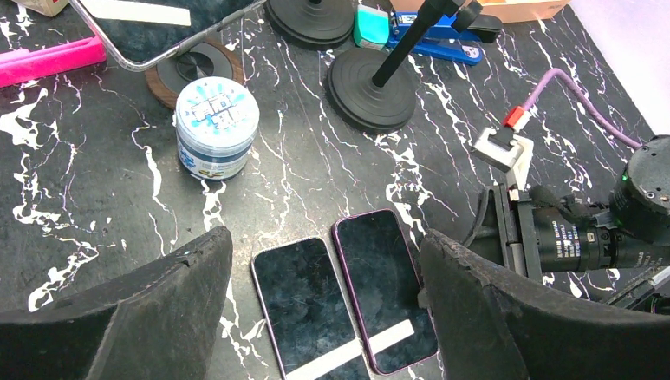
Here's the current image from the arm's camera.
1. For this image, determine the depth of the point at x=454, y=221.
42.2 centimeters
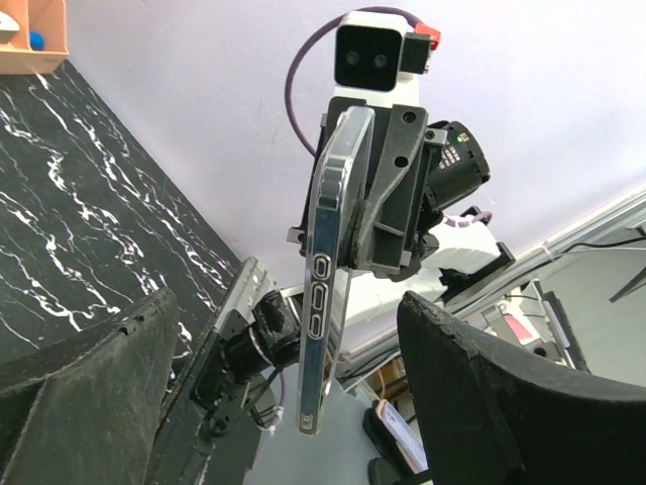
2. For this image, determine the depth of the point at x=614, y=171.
76.1 centimeters
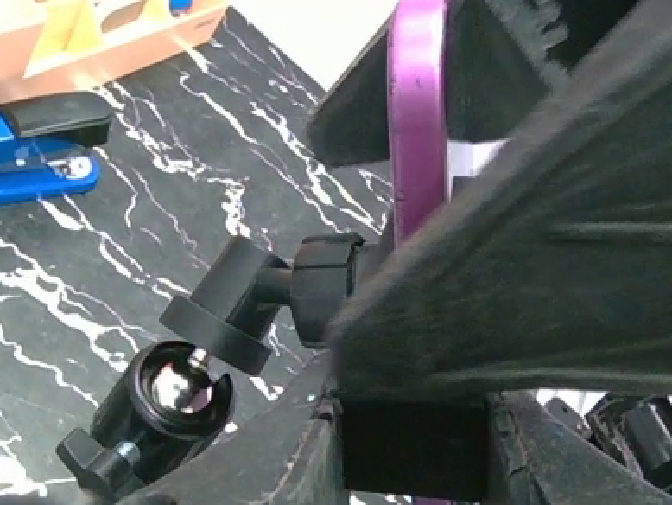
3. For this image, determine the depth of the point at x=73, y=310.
44.7 centimeters
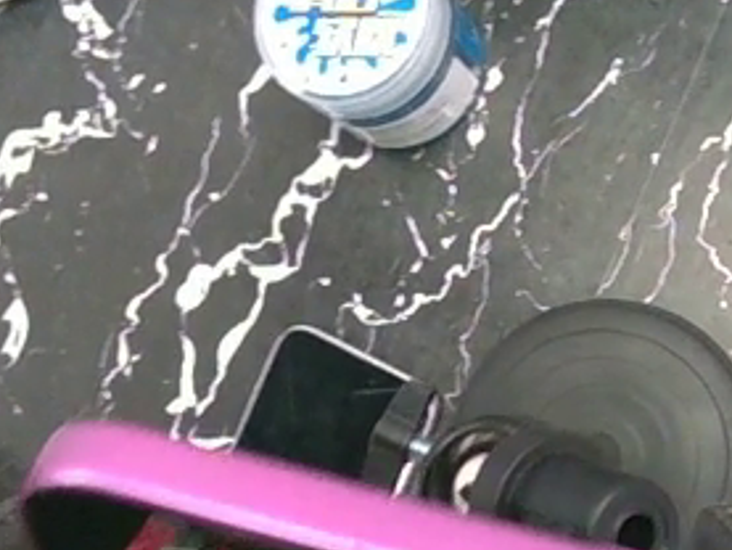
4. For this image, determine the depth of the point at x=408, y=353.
44.5 centimeters
